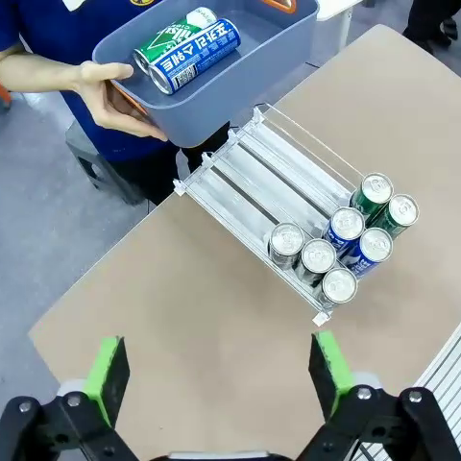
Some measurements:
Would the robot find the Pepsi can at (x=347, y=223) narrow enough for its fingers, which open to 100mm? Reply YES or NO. YES
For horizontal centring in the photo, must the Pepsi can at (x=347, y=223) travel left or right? left
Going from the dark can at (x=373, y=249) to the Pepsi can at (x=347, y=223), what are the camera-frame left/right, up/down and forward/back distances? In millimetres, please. left 35mm; up 38mm; forward 17mm
